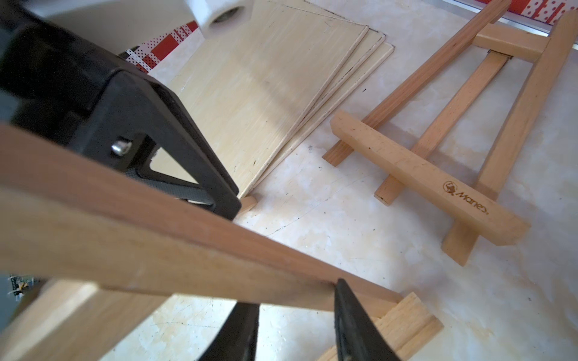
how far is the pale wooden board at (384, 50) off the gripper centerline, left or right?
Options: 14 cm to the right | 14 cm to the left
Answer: 14 cm to the right
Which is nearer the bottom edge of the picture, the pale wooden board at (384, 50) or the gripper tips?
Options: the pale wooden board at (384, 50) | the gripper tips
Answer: the gripper tips
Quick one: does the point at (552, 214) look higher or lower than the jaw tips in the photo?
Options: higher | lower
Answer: higher
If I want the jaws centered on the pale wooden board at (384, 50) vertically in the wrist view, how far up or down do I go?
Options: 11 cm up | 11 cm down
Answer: 11 cm up
